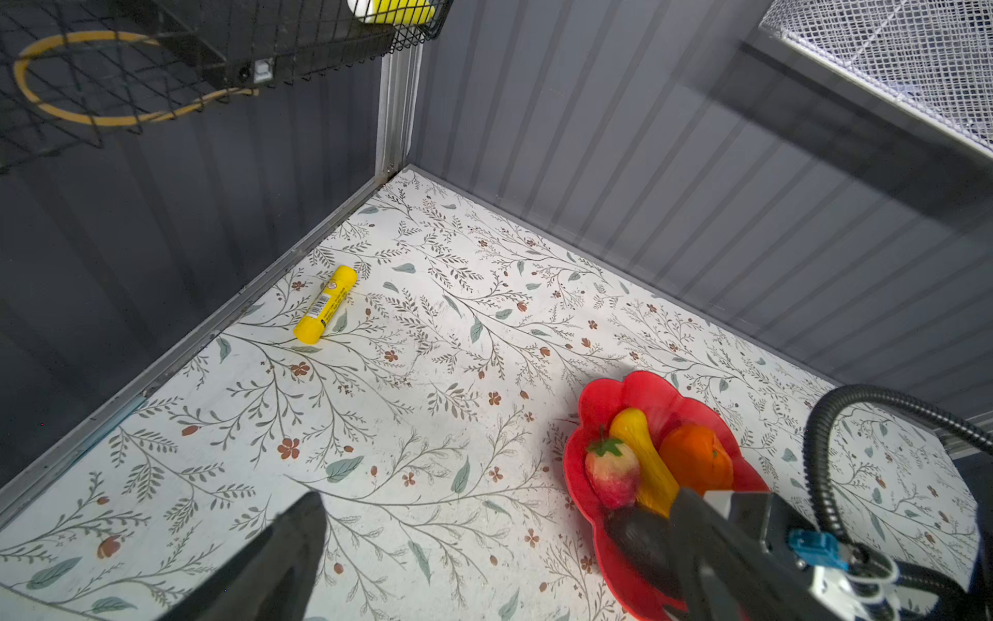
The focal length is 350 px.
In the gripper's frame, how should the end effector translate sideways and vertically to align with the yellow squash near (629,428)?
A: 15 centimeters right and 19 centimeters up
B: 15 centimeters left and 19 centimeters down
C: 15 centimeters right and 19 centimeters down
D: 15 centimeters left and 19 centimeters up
C
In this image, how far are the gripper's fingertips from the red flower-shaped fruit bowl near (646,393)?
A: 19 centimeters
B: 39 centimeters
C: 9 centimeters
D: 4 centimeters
B
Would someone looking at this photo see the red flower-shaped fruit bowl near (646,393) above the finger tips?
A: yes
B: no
A
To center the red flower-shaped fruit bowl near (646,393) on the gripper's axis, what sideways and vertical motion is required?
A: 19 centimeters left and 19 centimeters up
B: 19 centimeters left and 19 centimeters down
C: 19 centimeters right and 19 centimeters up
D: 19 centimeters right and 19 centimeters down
D
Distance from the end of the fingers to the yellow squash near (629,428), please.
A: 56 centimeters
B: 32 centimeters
B
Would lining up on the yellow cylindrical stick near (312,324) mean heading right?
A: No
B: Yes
A
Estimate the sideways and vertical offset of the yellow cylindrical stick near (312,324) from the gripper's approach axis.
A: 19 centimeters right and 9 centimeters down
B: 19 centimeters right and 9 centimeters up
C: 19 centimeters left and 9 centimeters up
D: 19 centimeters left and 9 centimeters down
D
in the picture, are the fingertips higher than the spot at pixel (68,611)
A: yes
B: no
A
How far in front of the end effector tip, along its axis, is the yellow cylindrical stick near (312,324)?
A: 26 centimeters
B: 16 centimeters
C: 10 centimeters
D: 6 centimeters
A
